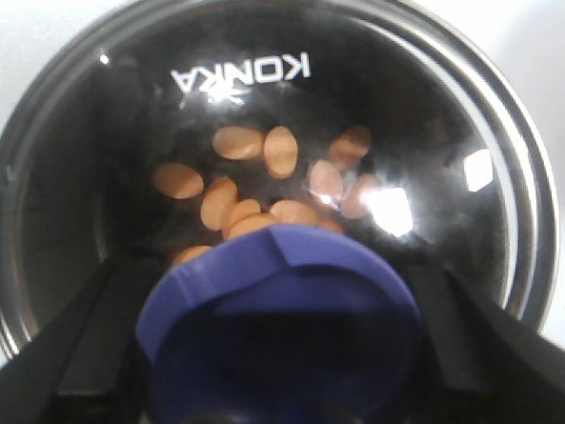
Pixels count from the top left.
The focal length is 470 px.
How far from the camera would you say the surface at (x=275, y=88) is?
It's 0.185 m away.
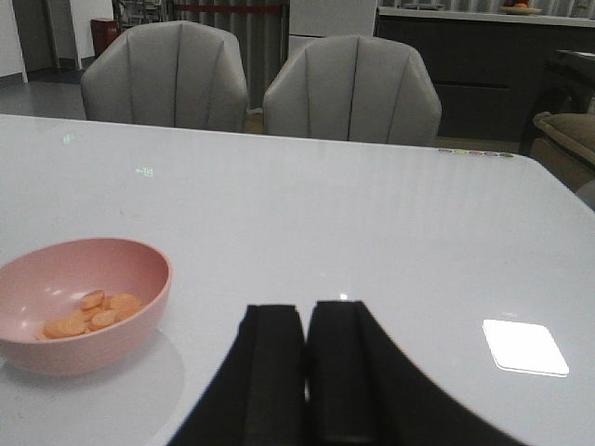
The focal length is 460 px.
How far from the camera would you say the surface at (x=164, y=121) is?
It's 1.361 m away.
